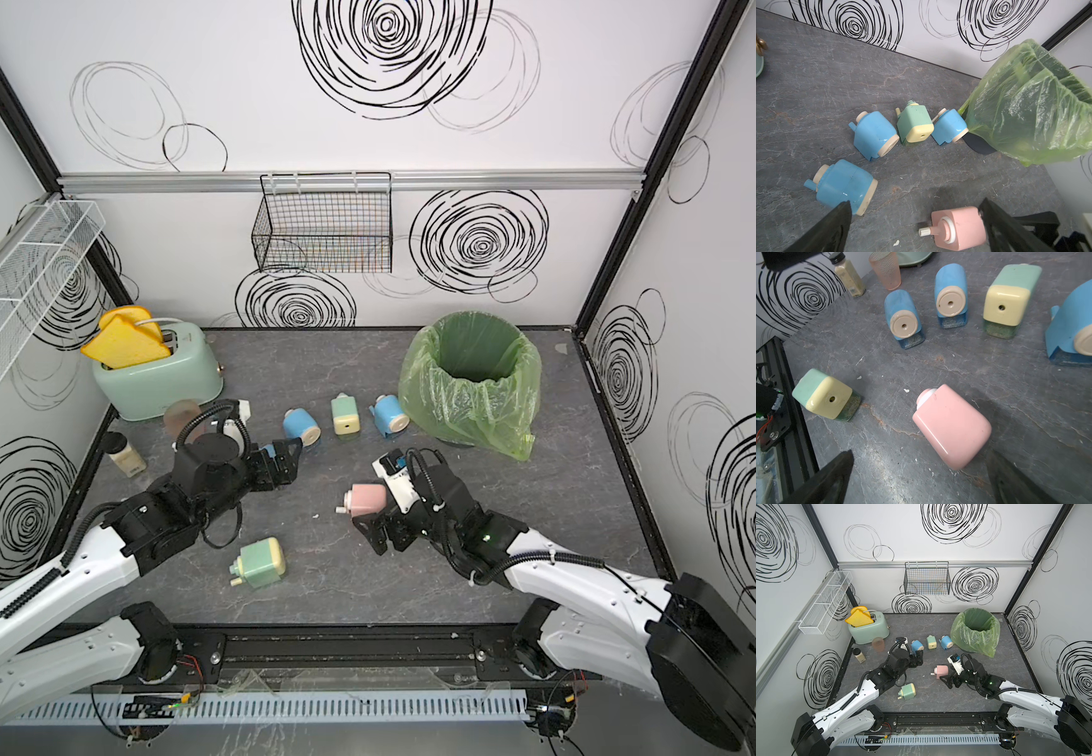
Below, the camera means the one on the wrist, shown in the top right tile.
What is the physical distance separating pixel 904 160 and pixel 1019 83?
271mm

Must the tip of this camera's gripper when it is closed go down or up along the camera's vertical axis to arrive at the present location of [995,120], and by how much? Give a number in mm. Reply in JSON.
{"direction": "up", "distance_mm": 62}

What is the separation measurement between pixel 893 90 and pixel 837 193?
0.977 ft

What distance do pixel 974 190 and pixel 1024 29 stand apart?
0.621 m

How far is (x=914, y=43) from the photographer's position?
53.5 centimetres

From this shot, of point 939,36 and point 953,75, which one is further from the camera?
point 953,75

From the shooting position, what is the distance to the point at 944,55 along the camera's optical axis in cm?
60.6

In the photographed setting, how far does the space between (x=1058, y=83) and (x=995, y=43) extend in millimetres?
450

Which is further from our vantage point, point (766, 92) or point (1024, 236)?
point (766, 92)

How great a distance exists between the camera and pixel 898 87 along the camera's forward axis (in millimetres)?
426

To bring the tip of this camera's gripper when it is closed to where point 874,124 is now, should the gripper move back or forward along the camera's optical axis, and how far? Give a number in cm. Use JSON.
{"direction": "forward", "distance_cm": 14.3}

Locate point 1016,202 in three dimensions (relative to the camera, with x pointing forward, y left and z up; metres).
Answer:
(0.424, -0.265, -0.207)

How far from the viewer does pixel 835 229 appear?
74mm

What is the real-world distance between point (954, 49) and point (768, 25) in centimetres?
57.9

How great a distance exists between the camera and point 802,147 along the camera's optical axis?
0.242 m

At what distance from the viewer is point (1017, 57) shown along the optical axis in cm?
28.9

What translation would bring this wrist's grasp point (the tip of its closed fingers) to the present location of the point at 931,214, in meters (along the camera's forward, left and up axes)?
(0.196, -0.020, -0.119)

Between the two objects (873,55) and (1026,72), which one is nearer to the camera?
(1026,72)

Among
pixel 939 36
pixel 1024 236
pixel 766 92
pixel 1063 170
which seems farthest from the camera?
pixel 1063 170

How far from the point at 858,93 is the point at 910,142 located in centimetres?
18.0

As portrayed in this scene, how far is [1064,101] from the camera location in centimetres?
25.1

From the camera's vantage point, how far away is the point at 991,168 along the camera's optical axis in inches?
17.49

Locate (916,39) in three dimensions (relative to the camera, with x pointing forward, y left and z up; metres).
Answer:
(0.527, 0.030, 0.301)

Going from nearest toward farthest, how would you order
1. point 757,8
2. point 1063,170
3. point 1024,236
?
point 1024,236
point 757,8
point 1063,170

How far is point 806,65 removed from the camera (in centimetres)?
32.0

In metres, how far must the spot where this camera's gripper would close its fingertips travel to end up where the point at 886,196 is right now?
0.203

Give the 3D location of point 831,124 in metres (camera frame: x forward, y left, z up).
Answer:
(0.283, 0.195, 0.002)
